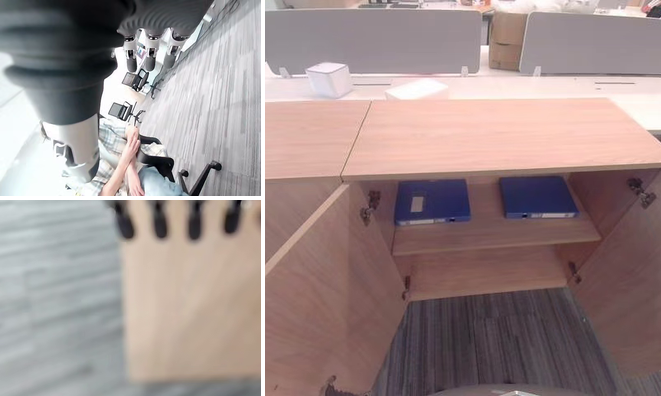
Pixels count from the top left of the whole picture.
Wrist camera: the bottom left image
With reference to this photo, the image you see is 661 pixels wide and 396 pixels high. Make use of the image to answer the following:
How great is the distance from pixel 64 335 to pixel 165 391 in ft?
0.834

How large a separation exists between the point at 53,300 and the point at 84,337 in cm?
13.9

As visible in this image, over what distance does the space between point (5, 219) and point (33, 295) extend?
0.347m

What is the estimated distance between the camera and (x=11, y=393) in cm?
49.2

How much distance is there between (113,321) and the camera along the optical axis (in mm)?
577

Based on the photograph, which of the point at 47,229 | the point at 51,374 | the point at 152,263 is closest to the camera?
the point at 152,263

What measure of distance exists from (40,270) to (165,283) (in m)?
0.492

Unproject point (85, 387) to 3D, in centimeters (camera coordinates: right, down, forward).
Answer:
(-8.5, 17.4, 48.2)

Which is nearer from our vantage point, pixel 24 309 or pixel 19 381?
pixel 19 381

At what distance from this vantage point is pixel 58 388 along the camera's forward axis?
19.20 inches

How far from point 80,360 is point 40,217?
0.537 metres

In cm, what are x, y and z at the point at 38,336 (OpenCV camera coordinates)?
(-19.4, 8.6, 57.0)

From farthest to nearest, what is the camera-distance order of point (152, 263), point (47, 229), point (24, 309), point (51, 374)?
point (47, 229)
point (24, 309)
point (51, 374)
point (152, 263)

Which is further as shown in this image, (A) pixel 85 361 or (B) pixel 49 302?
(B) pixel 49 302

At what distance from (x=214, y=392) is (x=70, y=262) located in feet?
1.673

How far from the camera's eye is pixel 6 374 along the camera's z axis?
1.704 feet

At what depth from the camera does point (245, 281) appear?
28.8 centimetres

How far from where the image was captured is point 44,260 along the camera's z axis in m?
0.730

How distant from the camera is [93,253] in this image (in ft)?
2.407

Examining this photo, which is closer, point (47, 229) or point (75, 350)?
point (75, 350)

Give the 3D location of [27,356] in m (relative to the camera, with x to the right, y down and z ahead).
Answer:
(-0.207, 0.123, 0.542)

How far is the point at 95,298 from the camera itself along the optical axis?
626mm

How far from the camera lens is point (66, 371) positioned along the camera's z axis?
0.509m
